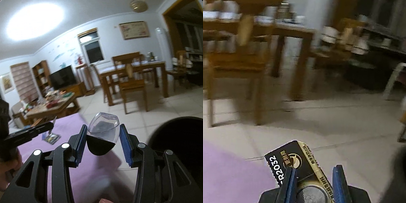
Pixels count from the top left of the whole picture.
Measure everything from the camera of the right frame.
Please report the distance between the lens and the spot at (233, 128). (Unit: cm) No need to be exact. 162 centimeters
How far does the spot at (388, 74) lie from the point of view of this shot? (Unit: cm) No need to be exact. 351 centimeters
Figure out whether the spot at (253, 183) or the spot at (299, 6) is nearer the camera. The spot at (253, 183)
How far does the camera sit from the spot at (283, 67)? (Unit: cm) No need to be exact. 326 centimeters
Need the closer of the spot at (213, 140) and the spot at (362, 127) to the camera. The spot at (213, 140)
